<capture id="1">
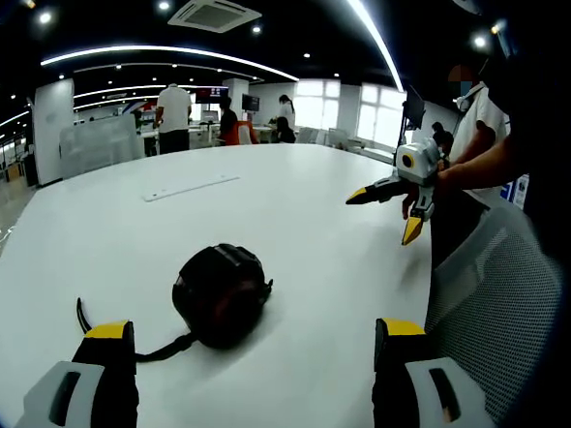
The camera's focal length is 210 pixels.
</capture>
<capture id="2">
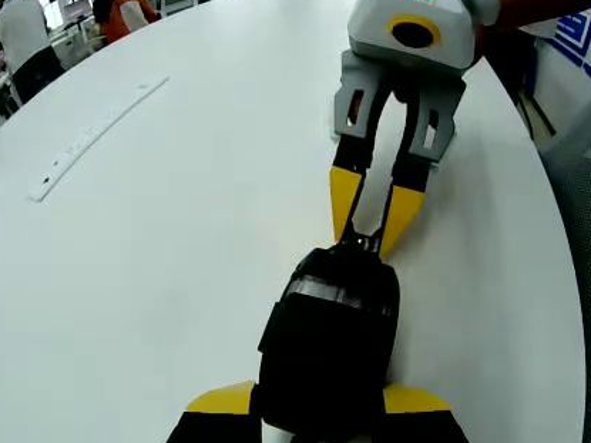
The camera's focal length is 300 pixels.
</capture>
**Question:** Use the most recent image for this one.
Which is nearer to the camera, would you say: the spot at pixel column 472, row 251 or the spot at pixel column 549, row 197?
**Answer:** The spot at pixel column 472, row 251 is closest.

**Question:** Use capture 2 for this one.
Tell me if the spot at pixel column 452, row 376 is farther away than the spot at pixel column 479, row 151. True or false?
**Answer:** False.

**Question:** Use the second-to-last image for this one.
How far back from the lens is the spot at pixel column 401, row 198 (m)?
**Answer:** The camera is 0.671 m from the spot at pixel column 401, row 198.

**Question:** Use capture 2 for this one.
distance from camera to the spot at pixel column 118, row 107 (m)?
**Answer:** That's 0.410 m.

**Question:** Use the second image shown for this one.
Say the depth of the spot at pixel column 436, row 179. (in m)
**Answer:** Maybe 0.259 m.

